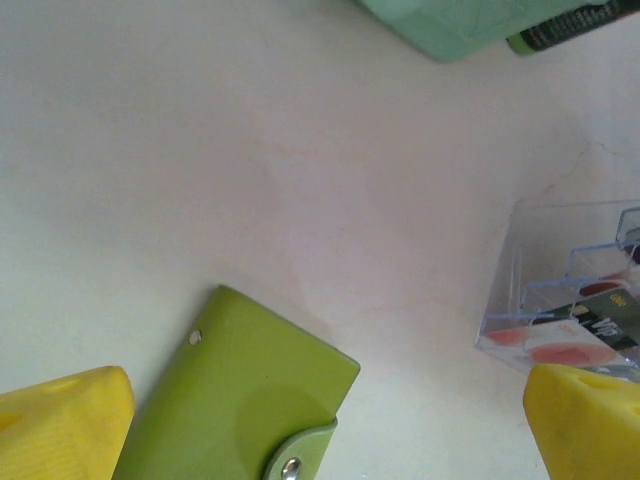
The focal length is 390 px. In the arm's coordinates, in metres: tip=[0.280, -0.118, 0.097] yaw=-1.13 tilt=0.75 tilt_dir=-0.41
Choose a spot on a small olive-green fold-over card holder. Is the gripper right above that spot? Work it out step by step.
Small olive-green fold-over card holder: at (245, 400)
Going straight down, the gripper lands at: (226, 335)
Error right in the picture ≈ 0.008 m
Error up in the picture ≈ -0.027 m
Picture right, in the arm's axes = (cos(yaw), sin(yaw)) = (cos(-1.13), sin(-1.13)) = (0.427, -0.904)
Picture up, in the arm's axes = (-sin(yaw), cos(yaw)) = (0.904, 0.427)
Move = error right · picture right + error up · picture up = 0.008 · (0.427, -0.904) + (-0.027) · (0.904, 0.427) = (-0.021, -0.019) m
New position = tip + move = (0.280, -0.118) + (-0.021, -0.019) = (0.259, -0.137) m
Length of the move = √((-0.021)² + (-0.019)²) = 0.028 m
Lined up (within 0.02 m)? 0.028 ≥ 0.02, so no
